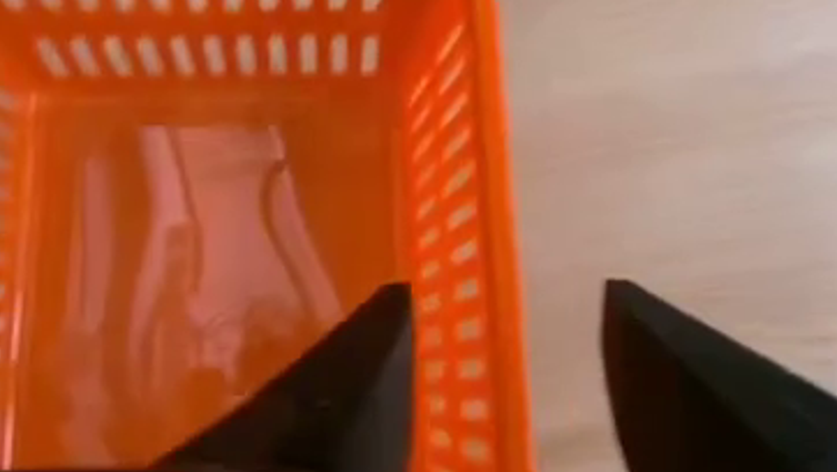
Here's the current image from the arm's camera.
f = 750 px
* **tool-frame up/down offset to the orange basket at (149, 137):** up: 0.8 centimeters
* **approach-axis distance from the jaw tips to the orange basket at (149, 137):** 6.2 centimeters
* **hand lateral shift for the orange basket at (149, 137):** left: 7.7 centimeters
